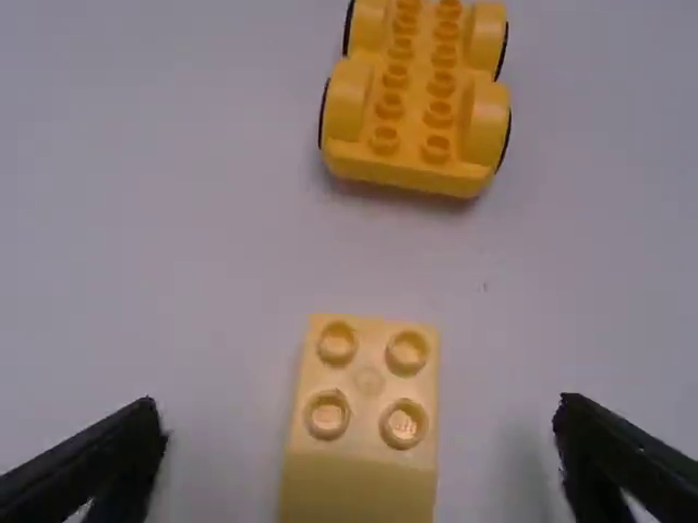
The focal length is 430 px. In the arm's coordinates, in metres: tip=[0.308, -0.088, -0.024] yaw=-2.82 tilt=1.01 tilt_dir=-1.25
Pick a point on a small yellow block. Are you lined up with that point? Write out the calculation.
Small yellow block: at (365, 432)
Spot straight below the gripper: (360, 419)
Offset right in the picture ≈ 0.001 m
Offset up in the picture ≈ -0.003 m
Picture right, in the arm's axes = (cos(yaw), sin(yaw)) = (cos(-2.82), sin(-2.82)) = (-0.949, -0.316)
Picture up, in the arm's axes = (-sin(yaw), cos(yaw)) = (0.316, -0.949)
Move = offset right × picture right + offset up × picture up = 0.001 × (-0.949, -0.316) + (-0.003) × (0.316, -0.949) = (-0.002, 0.003) m
New position = tip + move = (0.308, -0.088) + (-0.002, 0.003) = (0.306, -0.085) m
Length of the move = √((-0.002)² + 0.003²) = 0.004 m
Lined up (within 0.02 m)? 0.004 < 0.02, so yes
